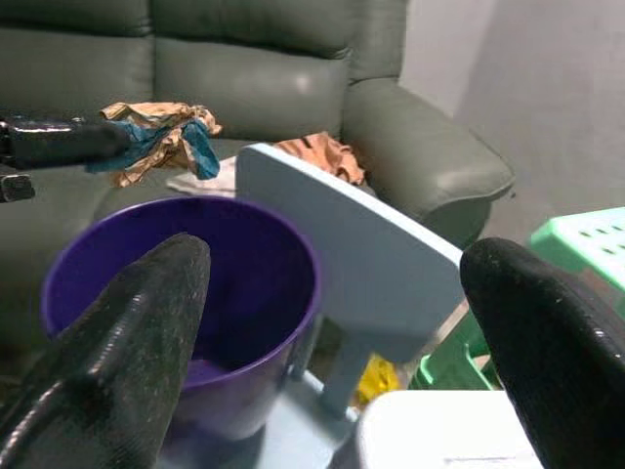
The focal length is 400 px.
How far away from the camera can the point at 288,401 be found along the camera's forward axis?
641 mm

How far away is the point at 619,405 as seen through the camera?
0.055 meters

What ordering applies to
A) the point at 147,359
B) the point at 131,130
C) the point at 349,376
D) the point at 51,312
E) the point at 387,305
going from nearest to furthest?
the point at 147,359 < the point at 131,130 < the point at 51,312 < the point at 387,305 < the point at 349,376

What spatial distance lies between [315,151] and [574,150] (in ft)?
2.090

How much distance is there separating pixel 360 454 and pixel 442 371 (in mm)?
745

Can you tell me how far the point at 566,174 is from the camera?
3.234 feet

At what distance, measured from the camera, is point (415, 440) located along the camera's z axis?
0.153m

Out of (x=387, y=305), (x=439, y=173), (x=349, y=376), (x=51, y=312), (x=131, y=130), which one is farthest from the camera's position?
(x=439, y=173)

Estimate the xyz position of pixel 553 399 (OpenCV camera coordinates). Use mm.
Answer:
(42, 30, 68)

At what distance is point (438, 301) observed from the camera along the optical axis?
0.444 meters

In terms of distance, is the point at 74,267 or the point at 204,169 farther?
the point at 74,267

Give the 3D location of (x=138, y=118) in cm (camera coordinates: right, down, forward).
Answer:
(-13.0, -8.3, 29.9)

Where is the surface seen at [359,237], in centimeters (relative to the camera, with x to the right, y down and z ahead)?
(6.1, 1.1, 49.0)

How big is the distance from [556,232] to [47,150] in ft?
2.089

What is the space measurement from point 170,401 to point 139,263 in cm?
2.7

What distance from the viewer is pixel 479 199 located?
2.596 feet

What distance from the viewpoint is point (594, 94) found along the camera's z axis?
922 mm

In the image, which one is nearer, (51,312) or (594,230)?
(51,312)

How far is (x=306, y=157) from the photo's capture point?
3.115 feet

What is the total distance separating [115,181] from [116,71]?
0.877 m

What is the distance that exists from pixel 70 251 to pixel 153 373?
17.06 inches

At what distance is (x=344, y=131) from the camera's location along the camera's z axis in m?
1.094

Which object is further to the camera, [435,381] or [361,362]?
[435,381]
